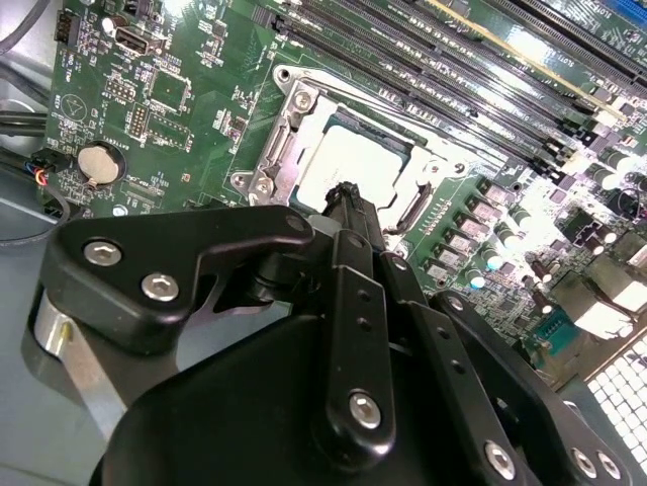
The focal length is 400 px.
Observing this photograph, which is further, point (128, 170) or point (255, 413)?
point (128, 170)

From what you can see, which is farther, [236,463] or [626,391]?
[626,391]

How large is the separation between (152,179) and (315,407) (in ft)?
0.581

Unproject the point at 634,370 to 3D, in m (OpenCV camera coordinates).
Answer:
(0.155, 0.065, 0.197)

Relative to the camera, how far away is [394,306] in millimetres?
108

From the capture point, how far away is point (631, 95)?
0.580ft

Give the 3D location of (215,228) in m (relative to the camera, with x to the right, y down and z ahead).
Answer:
(-0.025, -0.003, 0.096)

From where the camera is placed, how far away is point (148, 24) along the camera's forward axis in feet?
0.565

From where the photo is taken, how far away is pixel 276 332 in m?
0.083

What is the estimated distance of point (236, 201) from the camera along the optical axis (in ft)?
0.698

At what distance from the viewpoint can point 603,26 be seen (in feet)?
0.540

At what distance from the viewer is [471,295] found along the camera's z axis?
23.6 cm

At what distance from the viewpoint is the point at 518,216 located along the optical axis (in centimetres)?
20.6

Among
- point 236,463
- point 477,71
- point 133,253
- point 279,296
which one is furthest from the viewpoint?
point 477,71

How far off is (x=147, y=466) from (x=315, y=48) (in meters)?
0.167

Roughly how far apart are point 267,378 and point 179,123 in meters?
0.158

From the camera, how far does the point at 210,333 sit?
203 millimetres

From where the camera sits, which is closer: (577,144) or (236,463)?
(236,463)

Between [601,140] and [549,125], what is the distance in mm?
22

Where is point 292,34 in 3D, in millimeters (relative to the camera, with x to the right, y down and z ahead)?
(-13, -87, 170)

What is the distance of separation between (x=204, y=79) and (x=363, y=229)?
107mm

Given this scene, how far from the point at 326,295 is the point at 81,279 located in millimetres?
52

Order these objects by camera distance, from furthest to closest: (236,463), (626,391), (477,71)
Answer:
(626,391)
(477,71)
(236,463)
